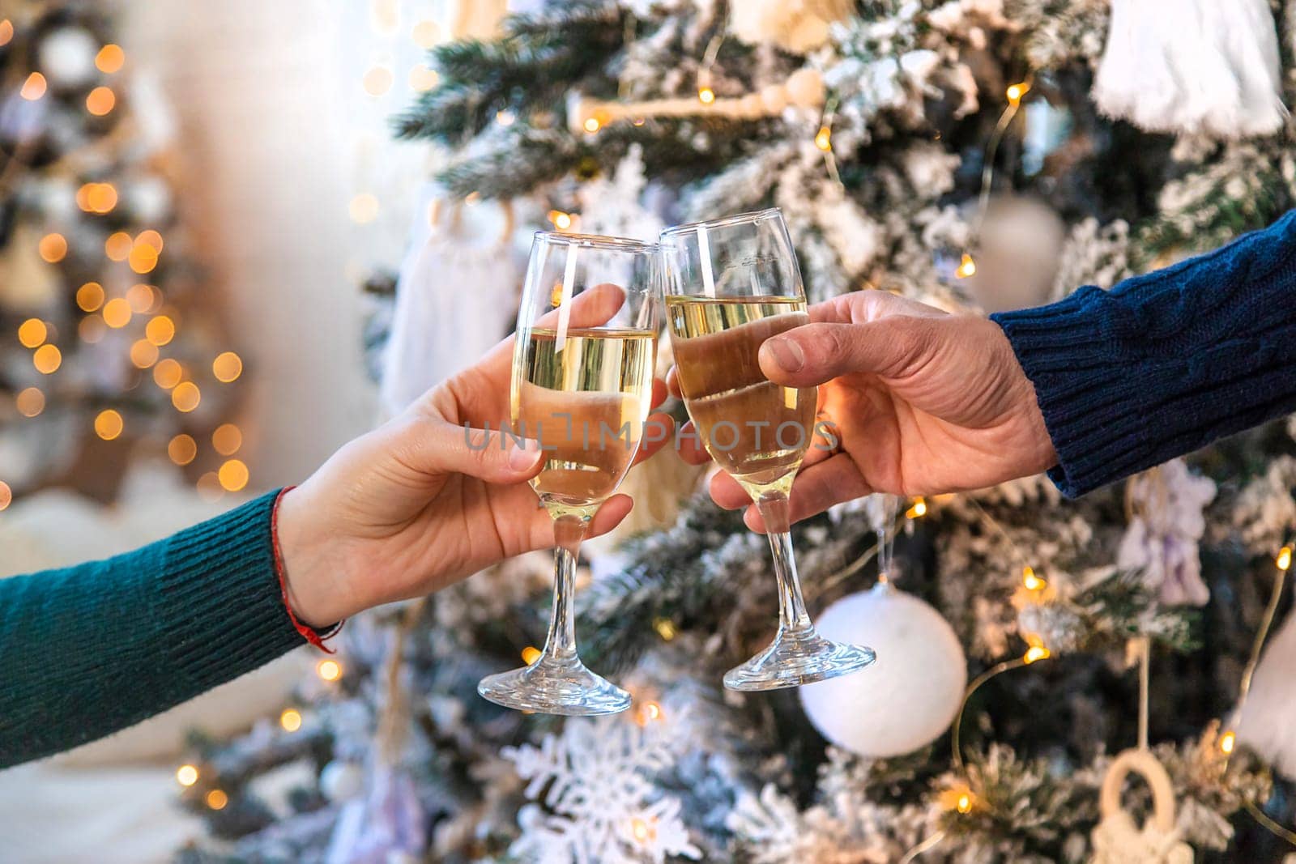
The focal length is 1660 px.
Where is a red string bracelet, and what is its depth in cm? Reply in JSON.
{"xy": [283, 585], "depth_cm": 74.1}
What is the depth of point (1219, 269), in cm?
72.5
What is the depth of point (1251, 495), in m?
0.873
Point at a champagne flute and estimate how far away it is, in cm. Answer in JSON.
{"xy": [578, 427], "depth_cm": 64.7}
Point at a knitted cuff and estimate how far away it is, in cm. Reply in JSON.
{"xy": [224, 597], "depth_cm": 74.6}
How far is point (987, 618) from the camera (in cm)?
85.3
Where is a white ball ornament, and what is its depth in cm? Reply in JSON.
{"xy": [893, 679], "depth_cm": 76.8}
